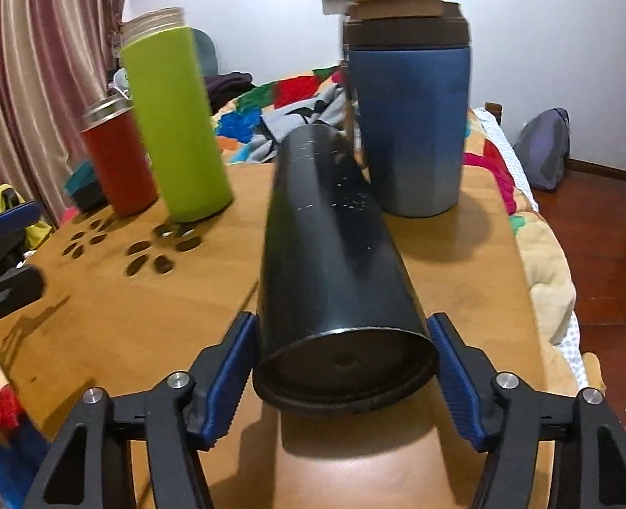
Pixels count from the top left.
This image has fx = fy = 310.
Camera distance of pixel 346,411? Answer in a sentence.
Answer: That's 10 centimeters.
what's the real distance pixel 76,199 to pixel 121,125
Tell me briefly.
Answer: approx 14 centimeters
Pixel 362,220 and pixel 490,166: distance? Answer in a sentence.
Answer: That's roughly 51 centimeters.
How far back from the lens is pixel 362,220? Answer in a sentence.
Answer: That's 12 centimeters.
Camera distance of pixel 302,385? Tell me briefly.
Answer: Somewhere near 10 centimeters.
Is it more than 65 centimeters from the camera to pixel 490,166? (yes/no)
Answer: No
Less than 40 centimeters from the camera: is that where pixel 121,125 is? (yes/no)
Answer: Yes
